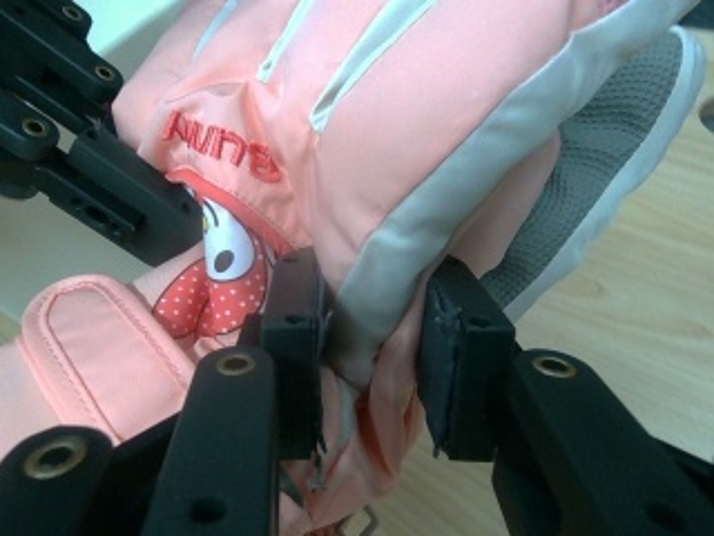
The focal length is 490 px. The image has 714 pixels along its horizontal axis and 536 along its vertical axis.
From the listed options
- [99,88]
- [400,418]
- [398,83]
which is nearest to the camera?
[398,83]

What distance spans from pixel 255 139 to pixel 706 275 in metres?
0.274

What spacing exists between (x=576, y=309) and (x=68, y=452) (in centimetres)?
26.6

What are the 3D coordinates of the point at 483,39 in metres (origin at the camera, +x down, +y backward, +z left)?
(-0.032, -0.069, -0.017)

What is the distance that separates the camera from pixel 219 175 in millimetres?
95

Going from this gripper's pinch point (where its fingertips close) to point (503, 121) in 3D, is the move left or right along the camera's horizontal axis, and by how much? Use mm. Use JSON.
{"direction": "right", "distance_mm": 21}

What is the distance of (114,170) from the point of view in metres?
0.109

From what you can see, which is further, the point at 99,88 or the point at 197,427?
the point at 99,88

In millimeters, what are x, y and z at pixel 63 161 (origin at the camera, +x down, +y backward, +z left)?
(-25, -109, 70)

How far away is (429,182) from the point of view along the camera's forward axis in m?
0.074

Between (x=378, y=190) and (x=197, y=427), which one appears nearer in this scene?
(x=197, y=427)

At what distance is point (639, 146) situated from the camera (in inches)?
4.17

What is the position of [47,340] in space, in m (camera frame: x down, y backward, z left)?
(0.012, -0.079, 0.053)

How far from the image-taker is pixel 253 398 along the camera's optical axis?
59mm

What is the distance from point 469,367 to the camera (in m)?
0.073

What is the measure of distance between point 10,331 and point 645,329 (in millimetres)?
392

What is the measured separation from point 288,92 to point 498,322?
54 mm

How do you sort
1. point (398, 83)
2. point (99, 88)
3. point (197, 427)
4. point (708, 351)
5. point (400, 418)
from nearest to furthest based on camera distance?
1. point (197, 427)
2. point (398, 83)
3. point (400, 418)
4. point (99, 88)
5. point (708, 351)

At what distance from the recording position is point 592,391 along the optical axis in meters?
0.065

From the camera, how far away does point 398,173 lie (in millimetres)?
76

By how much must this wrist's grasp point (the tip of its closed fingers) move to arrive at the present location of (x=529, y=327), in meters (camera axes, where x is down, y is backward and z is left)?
(0.025, -0.156, -0.092)

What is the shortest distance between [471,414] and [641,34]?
0.198ft

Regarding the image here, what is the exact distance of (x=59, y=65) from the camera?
0.404 ft

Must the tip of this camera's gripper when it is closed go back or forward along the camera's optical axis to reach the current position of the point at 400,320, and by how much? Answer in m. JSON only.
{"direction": "back", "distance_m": 0.022}

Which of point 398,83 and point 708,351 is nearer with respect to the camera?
point 398,83

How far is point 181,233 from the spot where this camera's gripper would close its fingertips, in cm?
4.7
